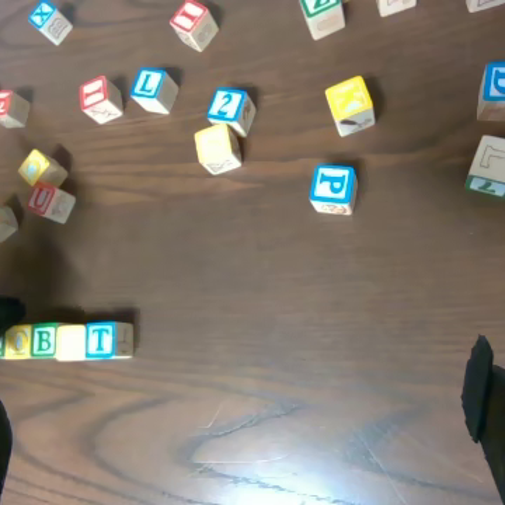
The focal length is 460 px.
> Give the distance from the end effector fingertips to the red-lettered cube at 51,204. [cm] Just the number.
39.2
> For the tool to point directly at the yellow block at 347,96, does it move up or down in the camera picture?
up
> I need to center on the yellow block at 347,96. Shift left or right?
right
> how far forward must the claw go to be level with the yellow block at 347,96
[cm] Just the number.
30.1
